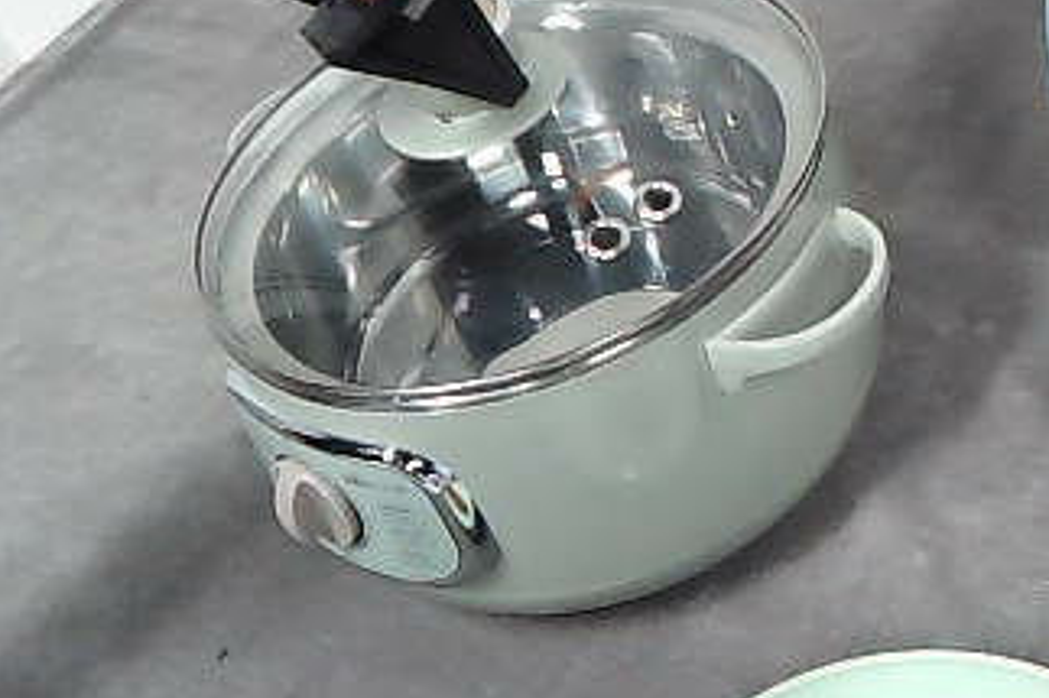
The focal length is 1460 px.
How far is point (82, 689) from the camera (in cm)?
60.2
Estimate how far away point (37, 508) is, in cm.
68.5
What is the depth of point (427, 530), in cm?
49.4
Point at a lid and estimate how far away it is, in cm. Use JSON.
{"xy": [524, 180], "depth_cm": 60.5}
